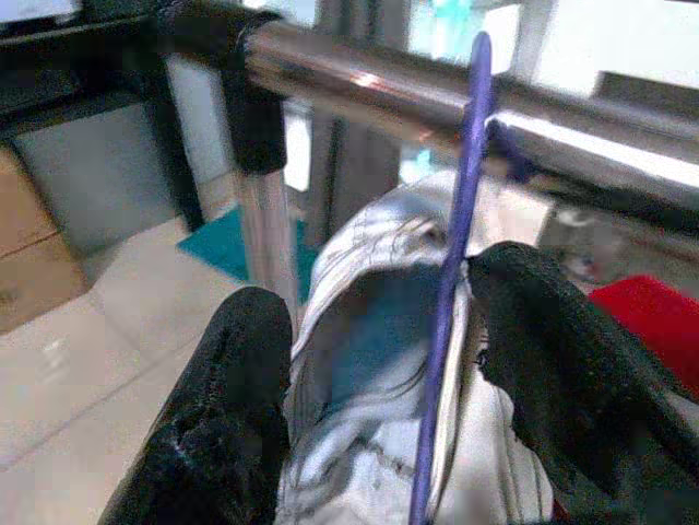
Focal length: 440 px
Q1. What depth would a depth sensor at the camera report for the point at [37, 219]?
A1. 1.065 m

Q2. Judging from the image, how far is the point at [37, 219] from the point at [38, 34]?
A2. 0.420 m

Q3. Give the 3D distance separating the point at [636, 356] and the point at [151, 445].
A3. 0.070 m

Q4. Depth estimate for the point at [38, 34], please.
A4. 0.928 m

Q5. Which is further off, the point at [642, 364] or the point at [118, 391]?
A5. the point at [118, 391]

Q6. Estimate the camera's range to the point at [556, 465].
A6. 0.071 m

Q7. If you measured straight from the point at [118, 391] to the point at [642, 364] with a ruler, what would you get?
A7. 1.167 m

